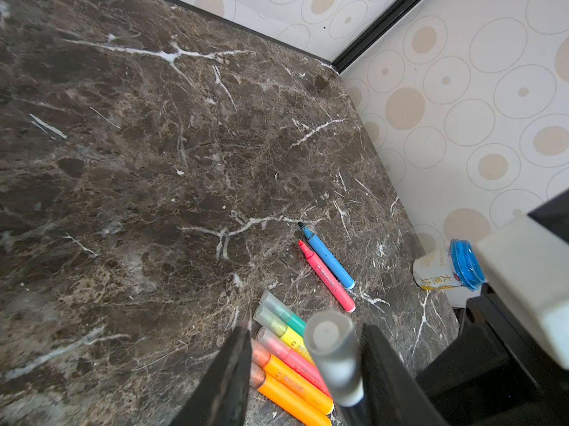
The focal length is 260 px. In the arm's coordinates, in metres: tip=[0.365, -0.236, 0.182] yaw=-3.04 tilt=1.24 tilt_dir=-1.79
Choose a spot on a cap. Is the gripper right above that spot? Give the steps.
Cap: at (333, 358)
Going straight down, the gripper lands at: (305, 339)
Error right in the picture ≈ -0.003 m
Error up in the picture ≈ -0.007 m
Picture right, in the arm's axes = (cos(yaw), sin(yaw)) = (cos(-3.04), sin(-3.04)) = (-0.995, -0.101)
Picture up, in the arm's axes = (-sin(yaw), cos(yaw)) = (0.101, -0.995)
Move = error right × picture right + error up × picture up = -0.003 × (-0.995, -0.101) + (-0.007) × (0.101, -0.995) = (0.002, 0.007) m
New position = tip + move = (0.365, -0.236) + (0.002, 0.007) = (0.367, -0.229) m
Length of the move = √(0.002² + 0.007²) = 0.007 m
Lined up (within 0.02 m)? 0.007 < 0.02, so yes
